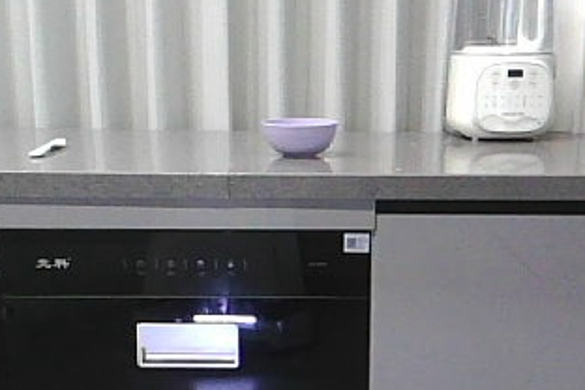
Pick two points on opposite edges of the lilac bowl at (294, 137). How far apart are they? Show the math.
Real size ≈ 10.9 cm
Endpoints: (267, 137), (332, 137)
Size in pixels = 332 - 267 = 65 px
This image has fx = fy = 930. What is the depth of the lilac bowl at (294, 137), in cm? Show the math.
Distance from the camera = focal length * real size / size in pixels = 930 * 10.9 / 65 = 156.0 cm
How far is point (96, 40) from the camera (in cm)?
194.4
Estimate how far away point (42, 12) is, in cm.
193.8
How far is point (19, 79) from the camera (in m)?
2.016
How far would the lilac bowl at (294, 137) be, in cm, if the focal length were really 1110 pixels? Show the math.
Distance from the camera = focal length * real size / size in pixels = 1110 * 10.9 / 65 = 186.1 cm
